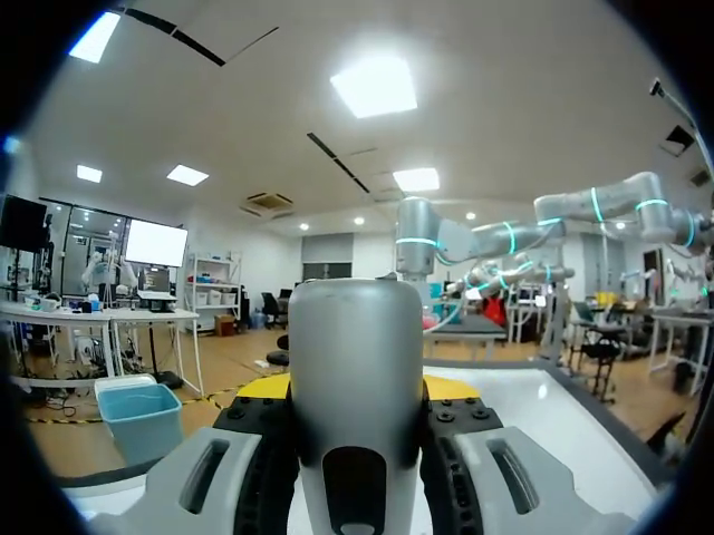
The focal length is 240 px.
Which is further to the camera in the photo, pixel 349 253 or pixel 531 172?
pixel 349 253

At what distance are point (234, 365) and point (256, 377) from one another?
1.544 ft

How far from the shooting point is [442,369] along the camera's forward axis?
0.65 m

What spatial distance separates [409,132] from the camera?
2.14 metres

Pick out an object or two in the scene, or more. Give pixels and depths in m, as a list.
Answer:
- probe [355,367]: 0.072 m

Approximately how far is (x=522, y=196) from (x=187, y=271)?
6268 millimetres

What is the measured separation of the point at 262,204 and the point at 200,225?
1.44 metres

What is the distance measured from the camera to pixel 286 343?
1.64m

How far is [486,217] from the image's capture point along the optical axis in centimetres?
423.6

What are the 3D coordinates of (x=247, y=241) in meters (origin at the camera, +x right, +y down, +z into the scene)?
(-2.675, -0.801, 4.979)

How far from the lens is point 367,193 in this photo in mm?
3742

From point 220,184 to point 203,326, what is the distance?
103.28 inches

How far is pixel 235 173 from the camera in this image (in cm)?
287.3

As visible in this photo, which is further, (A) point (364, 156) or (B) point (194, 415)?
(A) point (364, 156)

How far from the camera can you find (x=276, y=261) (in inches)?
226.47

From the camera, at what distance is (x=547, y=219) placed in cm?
55.6

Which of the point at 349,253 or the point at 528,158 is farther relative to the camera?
the point at 349,253

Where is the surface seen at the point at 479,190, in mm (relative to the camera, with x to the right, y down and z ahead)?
(1854, -1369, 3263)
